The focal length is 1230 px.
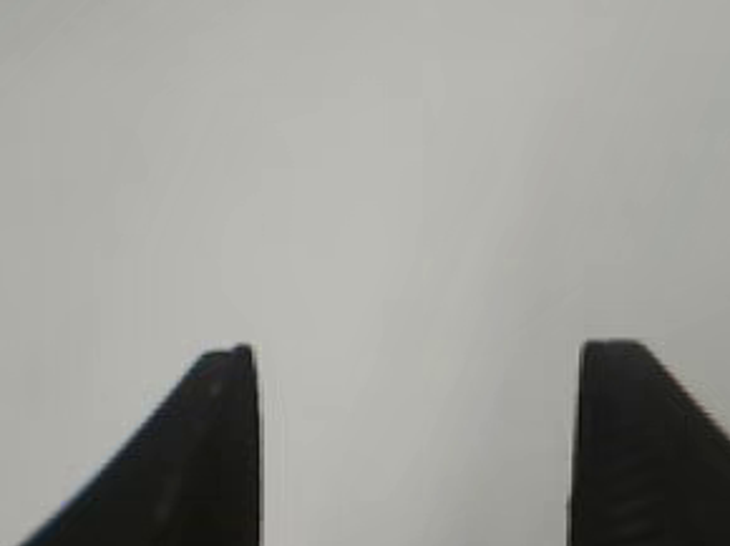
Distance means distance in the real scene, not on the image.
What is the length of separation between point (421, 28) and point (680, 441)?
334 millimetres

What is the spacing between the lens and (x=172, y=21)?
418 mm

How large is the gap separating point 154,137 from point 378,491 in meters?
0.136

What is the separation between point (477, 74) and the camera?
1.338 ft

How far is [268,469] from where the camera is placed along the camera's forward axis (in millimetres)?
347

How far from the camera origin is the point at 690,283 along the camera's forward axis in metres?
0.371

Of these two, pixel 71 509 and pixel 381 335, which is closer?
pixel 71 509

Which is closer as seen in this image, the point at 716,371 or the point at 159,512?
the point at 159,512

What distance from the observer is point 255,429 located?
117mm

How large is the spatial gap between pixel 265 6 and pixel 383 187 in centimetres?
8.4

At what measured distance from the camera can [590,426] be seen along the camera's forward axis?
11.1cm

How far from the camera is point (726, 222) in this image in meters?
0.381

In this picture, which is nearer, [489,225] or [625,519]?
[625,519]

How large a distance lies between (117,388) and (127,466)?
0.268 meters

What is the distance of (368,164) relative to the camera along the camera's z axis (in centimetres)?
39.2

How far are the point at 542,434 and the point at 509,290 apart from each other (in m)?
0.045

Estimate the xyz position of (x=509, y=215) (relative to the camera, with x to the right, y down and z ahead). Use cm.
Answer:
(4.5, -1.8, 38.3)

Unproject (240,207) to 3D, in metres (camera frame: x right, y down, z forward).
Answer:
(-0.039, -0.020, 0.385)

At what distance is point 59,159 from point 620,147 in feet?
0.587

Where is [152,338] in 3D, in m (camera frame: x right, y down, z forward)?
(-0.061, 0.019, 0.365)

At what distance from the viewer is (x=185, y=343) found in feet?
1.194
